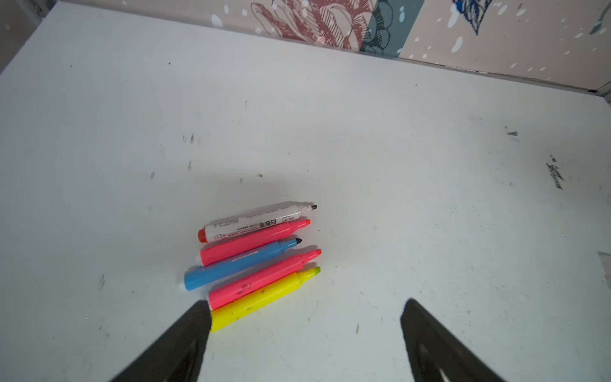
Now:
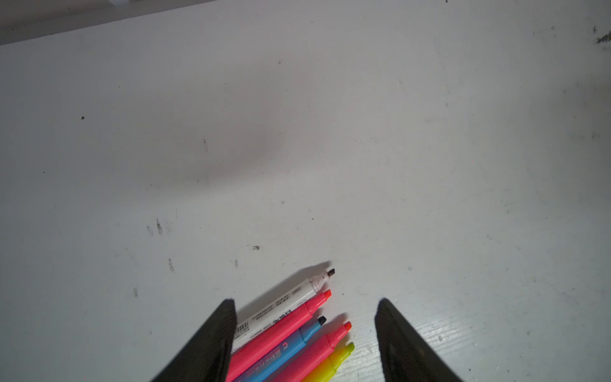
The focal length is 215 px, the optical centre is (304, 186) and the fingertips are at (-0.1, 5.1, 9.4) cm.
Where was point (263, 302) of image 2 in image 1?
[255, 210]
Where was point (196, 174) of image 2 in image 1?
[232, 117]
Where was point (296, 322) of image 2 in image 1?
[278, 231]
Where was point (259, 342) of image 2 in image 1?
[244, 237]
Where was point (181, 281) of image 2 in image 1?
[193, 180]
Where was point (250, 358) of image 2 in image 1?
[232, 247]
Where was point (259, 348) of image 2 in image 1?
[243, 241]
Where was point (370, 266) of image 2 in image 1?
[344, 216]
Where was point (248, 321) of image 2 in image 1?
[238, 217]
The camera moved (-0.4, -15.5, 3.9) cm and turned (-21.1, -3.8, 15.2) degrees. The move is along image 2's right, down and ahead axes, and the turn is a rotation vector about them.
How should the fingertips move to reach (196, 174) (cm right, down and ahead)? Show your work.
In image 1: (232, 117)
Lens distortion: small
With the camera's turn undone = (232, 117) rotated by (21.1, 3.8, -15.2) degrees = (206, 43)
Disparity in y = 43 - 174 = -131 px
Pixels from centre = 43 - 186 = -143 px
Depth = (focal length * move down - pixels from centre * move ahead) / disparity = (215 * (-15.5) - (-143) * 3.9) / (-131) = (-3332.5 - (-557.7)) / (-131) = -2774.8 / (-131) = 21.2 cm
Right of the camera = (x - centre x) * depth / focal length = (196 - 304) * 21.2 / 215 = -10.6 cm
Down from the camera = (y - centre y) * depth / focal length = (174 - 186) * 21.2 / 215 = -1.2 cm
Offset = (right, down, depth) - fingertips = (-10.6, -1.2, 21.2) - (-0.1, 5.1, 9.4) = (-10.5, -6.3, 11.8) cm
Between the fingers? no
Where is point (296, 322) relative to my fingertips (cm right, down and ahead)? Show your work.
In image 1: (278, 231)
Lens distortion: small
With the camera's turn undone = (278, 231) rotated by (21.1, 3.8, -15.2) degrees = (295, 155)
Disparity in y = 155 - 322 = -167 px
Pixels from centre = 155 - 186 = -31 px
Depth = (focal length * move down - pixels from centre * move ahead) / disparity = (215 * (-15.5) - (-31) * 3.9) / (-167) = (-3332.5 - (-120.9)) / (-167) = -3211.6 / (-167) = 19.2 cm
Right of the camera ≈ -0.7 cm
Down from the camera ≈ 11.3 cm
Offset = (right, down, depth) - fingertips = (-0.7, 11.3, 19.2) - (-0.1, 5.1, 9.4) = (-0.6, 6.2, 9.8) cm
Between the fingers? no
